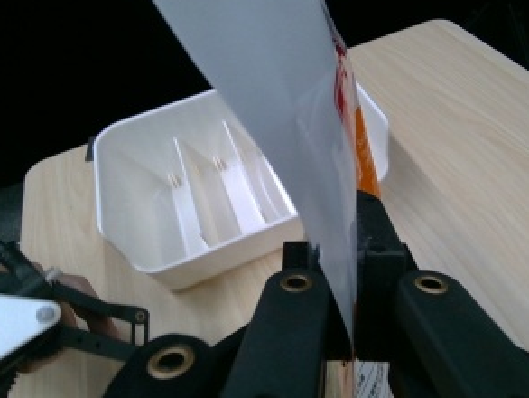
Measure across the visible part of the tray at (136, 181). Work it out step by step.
True span ≈ 15.9 cm
Opposite edges: (151, 111), (219, 272)
Span in the image = √((219 - 151)² + (272 - 111)²) = 175 px
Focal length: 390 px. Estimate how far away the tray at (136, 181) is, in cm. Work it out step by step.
Depth = focal length × true span / span in the image = 390 × 15.9 / 175 = 35.4 cm
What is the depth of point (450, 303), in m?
0.064
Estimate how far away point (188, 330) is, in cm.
31.9
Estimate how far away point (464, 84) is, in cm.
46.8
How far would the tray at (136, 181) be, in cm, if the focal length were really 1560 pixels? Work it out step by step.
Depth = focal length × true span / span in the image = 1560 × 15.9 / 175 = 141.7 cm
